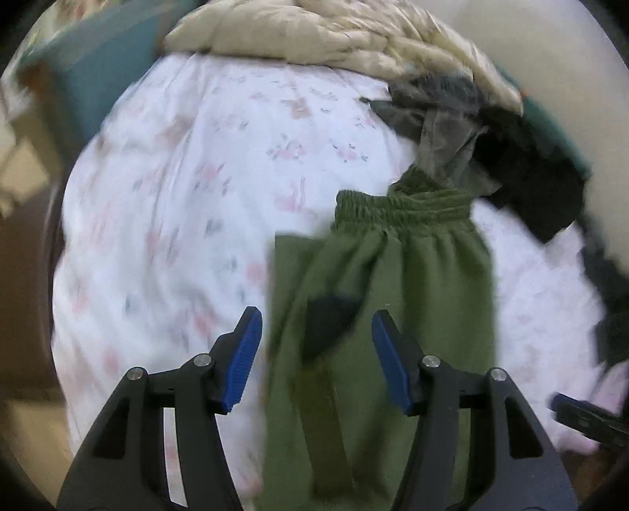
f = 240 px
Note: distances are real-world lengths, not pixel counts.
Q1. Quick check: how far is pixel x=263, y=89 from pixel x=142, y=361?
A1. ~17.5 inches

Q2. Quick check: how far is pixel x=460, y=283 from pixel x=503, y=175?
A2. ~11.7 inches

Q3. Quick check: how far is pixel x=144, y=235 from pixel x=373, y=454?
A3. ~11.3 inches

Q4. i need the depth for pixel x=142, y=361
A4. ~6.3 inches

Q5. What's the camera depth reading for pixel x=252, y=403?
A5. ~6.9 inches

